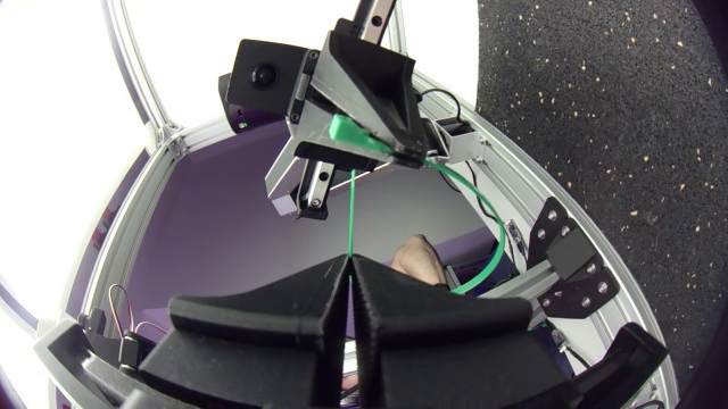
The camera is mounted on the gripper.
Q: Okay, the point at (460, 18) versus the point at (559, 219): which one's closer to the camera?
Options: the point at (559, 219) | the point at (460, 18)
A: the point at (559, 219)
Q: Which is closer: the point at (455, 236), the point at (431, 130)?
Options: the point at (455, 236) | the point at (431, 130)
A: the point at (431, 130)
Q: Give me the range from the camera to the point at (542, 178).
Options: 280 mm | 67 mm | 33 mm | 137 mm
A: 280 mm
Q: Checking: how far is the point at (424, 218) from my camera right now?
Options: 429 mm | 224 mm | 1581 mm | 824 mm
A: 1581 mm
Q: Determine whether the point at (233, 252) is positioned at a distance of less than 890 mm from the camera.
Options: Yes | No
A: No
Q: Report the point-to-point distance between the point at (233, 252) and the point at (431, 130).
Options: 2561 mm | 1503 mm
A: 1503 mm
